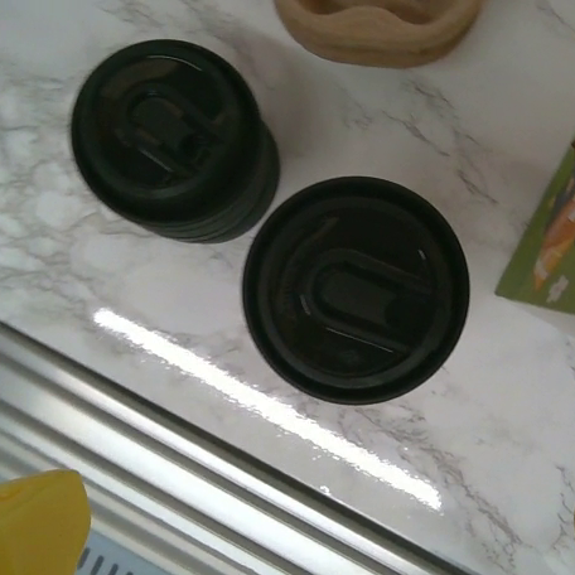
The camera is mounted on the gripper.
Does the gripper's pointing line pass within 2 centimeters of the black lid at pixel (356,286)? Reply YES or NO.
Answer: YES
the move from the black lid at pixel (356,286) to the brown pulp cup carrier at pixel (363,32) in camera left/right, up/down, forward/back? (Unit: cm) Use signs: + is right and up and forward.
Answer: [0.6, 12.0, 4.8]
